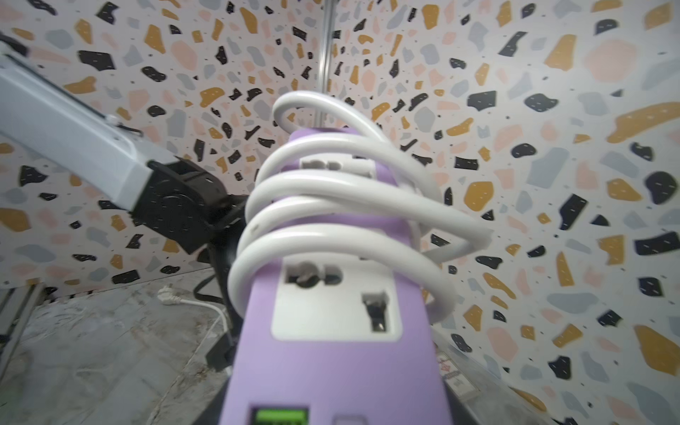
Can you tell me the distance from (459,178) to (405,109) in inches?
8.93

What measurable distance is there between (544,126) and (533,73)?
0.09 meters

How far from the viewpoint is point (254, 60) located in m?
0.72

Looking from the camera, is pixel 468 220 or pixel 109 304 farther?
pixel 109 304

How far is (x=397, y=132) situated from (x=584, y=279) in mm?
474

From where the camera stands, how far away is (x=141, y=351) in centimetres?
43.2

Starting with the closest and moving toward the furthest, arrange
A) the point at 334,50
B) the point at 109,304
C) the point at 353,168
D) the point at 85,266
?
the point at 353,168 → the point at 109,304 → the point at 85,266 → the point at 334,50

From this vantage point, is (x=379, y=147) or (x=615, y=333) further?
(x=615, y=333)

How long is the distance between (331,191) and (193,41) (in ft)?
2.56

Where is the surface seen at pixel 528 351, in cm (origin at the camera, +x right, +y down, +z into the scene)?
(38.2, 25.8, 46.7)

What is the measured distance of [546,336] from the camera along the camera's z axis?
445 mm

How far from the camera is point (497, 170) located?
1.599 feet

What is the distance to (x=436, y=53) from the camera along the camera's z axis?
0.56 metres

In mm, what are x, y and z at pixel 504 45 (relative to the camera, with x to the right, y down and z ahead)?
(333, -304, 467)

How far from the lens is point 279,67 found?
0.77m

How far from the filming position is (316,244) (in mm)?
63

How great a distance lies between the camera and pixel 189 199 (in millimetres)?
227

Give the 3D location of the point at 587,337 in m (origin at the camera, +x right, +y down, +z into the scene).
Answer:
(0.430, 0.201, 0.403)

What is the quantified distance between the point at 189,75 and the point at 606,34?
857 mm

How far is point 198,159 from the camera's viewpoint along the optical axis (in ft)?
2.29

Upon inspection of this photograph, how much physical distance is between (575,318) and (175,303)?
0.81 metres

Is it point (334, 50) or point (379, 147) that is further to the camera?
point (334, 50)

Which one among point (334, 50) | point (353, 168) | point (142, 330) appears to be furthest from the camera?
point (334, 50)
